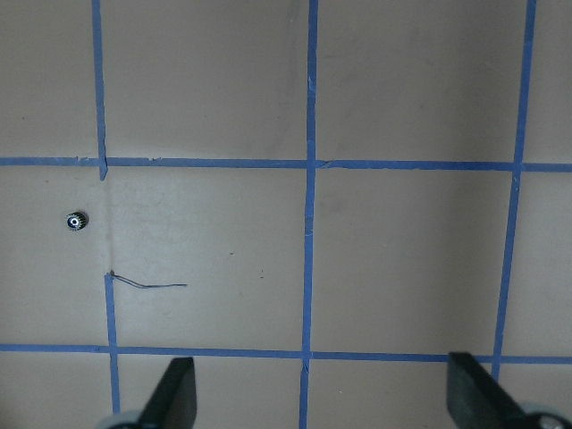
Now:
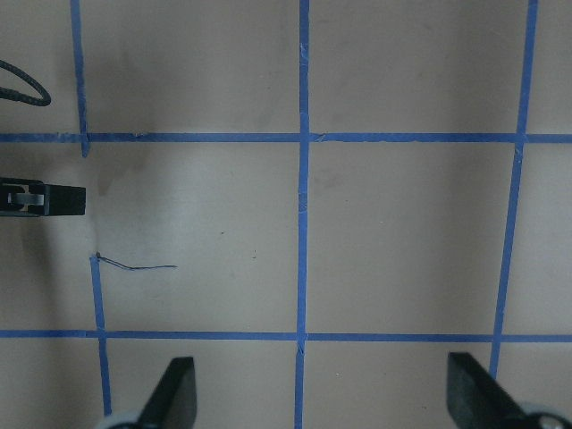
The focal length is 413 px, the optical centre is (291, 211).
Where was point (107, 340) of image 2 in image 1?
[119, 355]
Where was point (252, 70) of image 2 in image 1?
[262, 100]
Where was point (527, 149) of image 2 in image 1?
[524, 177]
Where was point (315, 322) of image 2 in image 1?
[319, 341]
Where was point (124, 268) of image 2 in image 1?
[137, 286]
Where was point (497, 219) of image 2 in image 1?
[496, 243]
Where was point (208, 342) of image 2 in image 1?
[216, 359]
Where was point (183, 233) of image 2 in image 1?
[194, 253]
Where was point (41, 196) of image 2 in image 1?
moved
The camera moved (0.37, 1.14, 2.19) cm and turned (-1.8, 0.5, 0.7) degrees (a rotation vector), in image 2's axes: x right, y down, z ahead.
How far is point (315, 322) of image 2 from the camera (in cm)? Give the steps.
Same point in image 1: (319, 341)
Lens distortion: small
Corrected for the turn = (319, 341) rotated by (1.8, -0.5, -0.7) degrees = (317, 326)
Shift in y = 326 − 322 = 4 px, too small to triangulate
Depth by eye ≈ 50.5 cm
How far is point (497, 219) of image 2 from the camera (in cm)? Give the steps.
Same point in image 1: (496, 243)
Lens distortion: small
Corrected for the turn = (496, 243) rotated by (1.8, -0.5, -0.7) degrees = (491, 227)
Shift in y = 227 − 219 = 8 px, too small to triangulate
Depth by eye ≈ 47.8 cm
